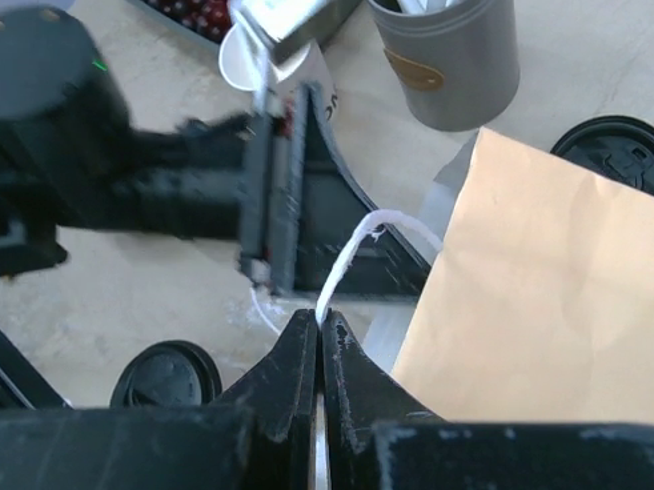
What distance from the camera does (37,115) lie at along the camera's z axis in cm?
19.5

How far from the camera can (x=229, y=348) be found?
49.8 centimetres

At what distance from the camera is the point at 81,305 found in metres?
0.579

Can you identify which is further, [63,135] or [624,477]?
[63,135]

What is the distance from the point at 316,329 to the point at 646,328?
15.9 centimetres

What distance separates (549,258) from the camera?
0.713 feet

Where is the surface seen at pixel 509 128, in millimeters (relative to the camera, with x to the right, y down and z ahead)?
(162, -103, 467)

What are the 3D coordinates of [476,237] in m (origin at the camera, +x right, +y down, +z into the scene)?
(0.063, -0.003, 0.221)

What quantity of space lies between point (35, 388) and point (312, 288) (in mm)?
471

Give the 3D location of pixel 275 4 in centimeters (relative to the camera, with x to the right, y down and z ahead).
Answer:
(-2.5, -11.3, 24.8)

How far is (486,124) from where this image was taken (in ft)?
1.562

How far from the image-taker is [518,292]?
21.6 cm

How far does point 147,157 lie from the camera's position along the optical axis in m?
0.260

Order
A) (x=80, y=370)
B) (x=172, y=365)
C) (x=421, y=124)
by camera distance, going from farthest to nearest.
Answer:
(x=80, y=370) → (x=421, y=124) → (x=172, y=365)

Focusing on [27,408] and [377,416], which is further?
[27,408]

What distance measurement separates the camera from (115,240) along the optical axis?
0.591 meters

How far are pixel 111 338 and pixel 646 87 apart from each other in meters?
0.558

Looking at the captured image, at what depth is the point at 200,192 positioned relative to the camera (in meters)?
0.258

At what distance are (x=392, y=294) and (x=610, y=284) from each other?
3.69 inches

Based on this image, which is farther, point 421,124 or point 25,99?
point 421,124

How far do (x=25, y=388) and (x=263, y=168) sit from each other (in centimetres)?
48.8

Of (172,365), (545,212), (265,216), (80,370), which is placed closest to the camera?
(545,212)

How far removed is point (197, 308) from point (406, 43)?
315 mm
